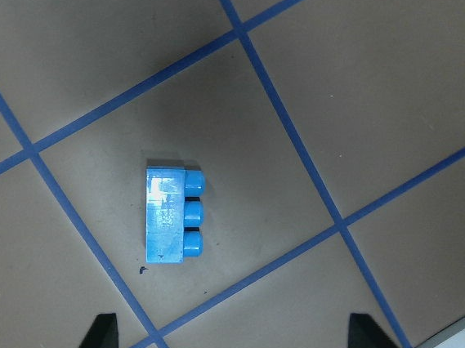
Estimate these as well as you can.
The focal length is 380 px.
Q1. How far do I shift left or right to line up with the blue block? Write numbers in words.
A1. two inches left

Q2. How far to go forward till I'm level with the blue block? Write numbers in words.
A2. eight inches

